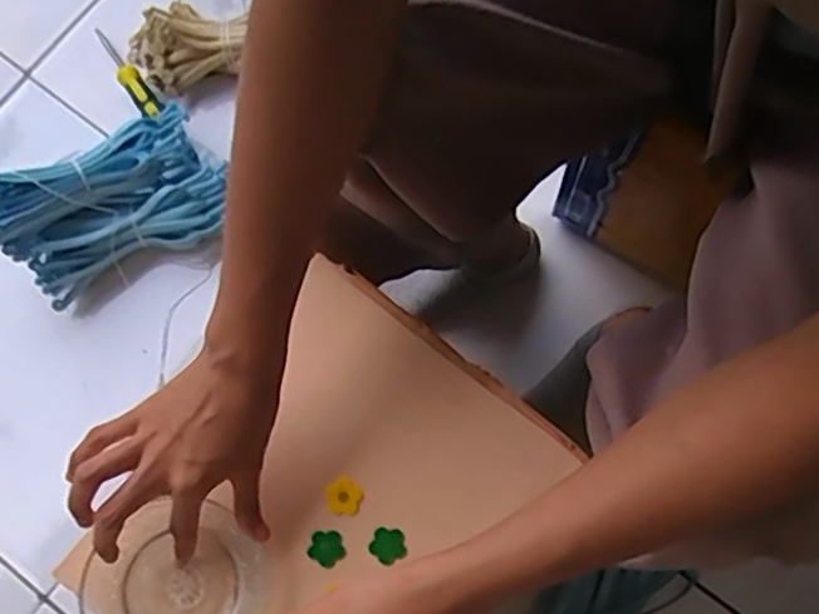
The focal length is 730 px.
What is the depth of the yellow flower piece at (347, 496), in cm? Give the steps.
Edges: (344, 476), (344, 516)
Physical size ≈ 2.6 cm
Apparent size = 516 − 476 = 40 px
Depth = focal length × physical size / apparent size = 730 × 2.6 / 40 = 47.5 cm
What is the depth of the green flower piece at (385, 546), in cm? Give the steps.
Edges: (368, 547), (406, 547)
Physical size ≈ 2.6 cm
Apparent size = 406 − 368 = 38 px
Depth = focal length × physical size / apparent size = 730 × 2.6 / 38 = 49.9 cm
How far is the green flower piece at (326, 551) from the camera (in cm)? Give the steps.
Edges: (306, 551), (346, 551)
Physical size ≈ 2.6 cm
Apparent size = 346 − 306 = 40 px
Depth = focal length × physical size / apparent size = 730 × 2.6 / 40 = 47.5 cm
